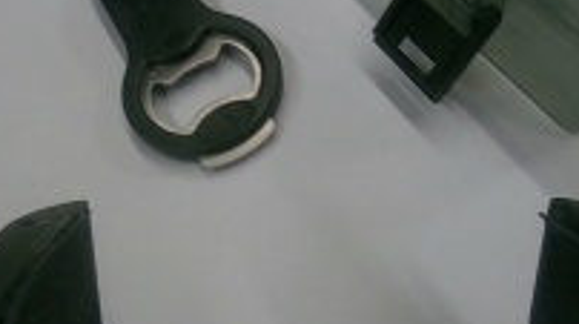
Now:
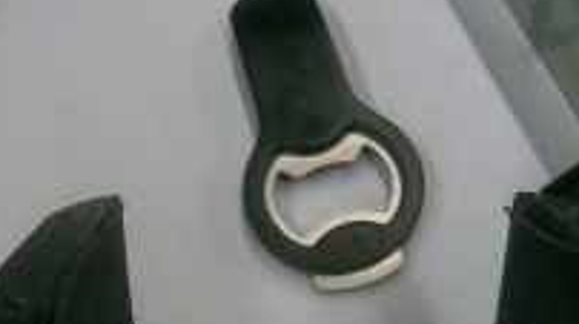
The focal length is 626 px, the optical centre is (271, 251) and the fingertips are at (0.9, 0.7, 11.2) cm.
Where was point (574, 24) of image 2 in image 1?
out of view
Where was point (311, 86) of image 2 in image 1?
[165, 7]
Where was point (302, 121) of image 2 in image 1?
[163, 37]
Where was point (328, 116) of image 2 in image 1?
[185, 27]
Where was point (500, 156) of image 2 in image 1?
[343, 26]
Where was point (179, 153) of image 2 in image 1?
[64, 96]
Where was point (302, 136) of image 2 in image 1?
[166, 48]
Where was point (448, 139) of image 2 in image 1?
[296, 25]
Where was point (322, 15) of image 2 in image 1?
out of view
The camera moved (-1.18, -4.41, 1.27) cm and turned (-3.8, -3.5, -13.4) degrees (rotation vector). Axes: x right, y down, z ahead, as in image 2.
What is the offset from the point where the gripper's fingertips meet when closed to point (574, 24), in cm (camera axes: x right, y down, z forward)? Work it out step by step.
Match in image 1: out of view, so can't triangulate
Estimated depth: about 14.3 cm
Right of the camera = (x - centre x) * depth / focal length = (574 - 271) * 14.3 / 626 = 6.9 cm
Down from the camera = (y - centre y) * depth / focal length = (24 - 251) * 14.3 / 626 = -5.2 cm
Offset = (right, down, depth) - fingertips = (6.9, -5.2, 14.3) - (0.9, 0.7, 11.2) = (6.0, -5.9, 3.1) cm
Would the fingertips close on that exact spot? no
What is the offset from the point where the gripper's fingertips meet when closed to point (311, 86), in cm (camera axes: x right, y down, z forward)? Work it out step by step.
Match in image 1: (165, 7)
Lens distortion: small
Without the rotation = (165, 7) rotated by (3.8, 3.5, 13.4) degrees = (267, -54)
Shift in y = -54 - 86 = -140 px
Pixels from centre = -54 - 251 = -305 px
Depth = (focal length * move down - pixels from centre * move ahead) / shift = (626 * (-4.41) - (-305) * 1.27) / (-140) = (-2760.66 - (-387.35)) / (-140) = -2373.31 / (-140) = 17.0 cm
Right of the camera = (x - centre x) * depth / focal length = (311 - 271) * 17.0 / 626 = 1.1 cm
Down from the camera = (y - centre y) * depth / focal length = (86 - 251) * 17.0 / 626 = -4.5 cm
Offset = (right, down, depth) - fingertips = (1.1, -4.5, 17.0) - (0.9, 0.7, 11.2) = (0.2, -5.2, 5.8) cm
Would the fingertips close on that exact spot? no
